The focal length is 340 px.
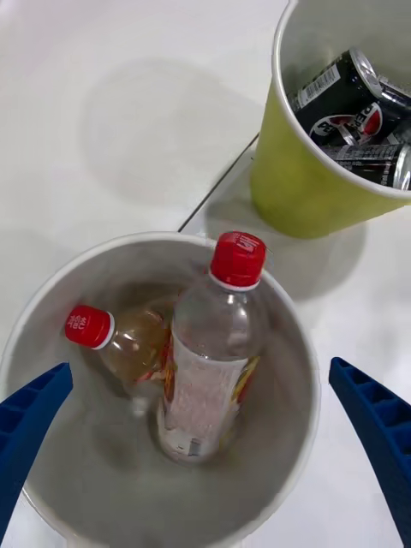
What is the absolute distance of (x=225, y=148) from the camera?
0.480m

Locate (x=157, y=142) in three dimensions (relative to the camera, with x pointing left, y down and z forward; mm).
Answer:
(65, -187, 472)

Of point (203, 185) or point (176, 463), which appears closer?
point (176, 463)

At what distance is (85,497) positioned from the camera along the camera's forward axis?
0.229 meters

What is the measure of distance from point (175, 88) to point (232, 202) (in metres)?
0.187

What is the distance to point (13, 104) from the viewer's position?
17.89 inches

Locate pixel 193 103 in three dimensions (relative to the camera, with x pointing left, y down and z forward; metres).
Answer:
(0.016, -0.250, 0.485)

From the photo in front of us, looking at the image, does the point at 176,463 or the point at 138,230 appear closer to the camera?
the point at 176,463

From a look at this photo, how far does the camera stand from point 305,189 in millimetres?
301

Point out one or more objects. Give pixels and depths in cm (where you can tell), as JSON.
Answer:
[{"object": "stubbier bottle", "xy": [124, 343], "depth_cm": 28.9}, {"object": "green bin", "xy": [316, 179], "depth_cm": 26.8}, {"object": "gray bin", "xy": [290, 402], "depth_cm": 24.4}, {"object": "cans", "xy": [350, 110]}]

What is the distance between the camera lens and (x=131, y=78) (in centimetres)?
47.9

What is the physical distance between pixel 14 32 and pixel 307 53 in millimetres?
422

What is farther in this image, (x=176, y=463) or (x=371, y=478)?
(x=371, y=478)

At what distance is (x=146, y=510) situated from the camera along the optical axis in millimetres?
238

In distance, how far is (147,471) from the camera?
0.901 feet

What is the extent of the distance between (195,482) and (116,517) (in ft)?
0.210

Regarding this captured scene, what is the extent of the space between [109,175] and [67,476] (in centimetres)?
35.7

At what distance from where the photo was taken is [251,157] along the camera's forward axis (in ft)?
1.592
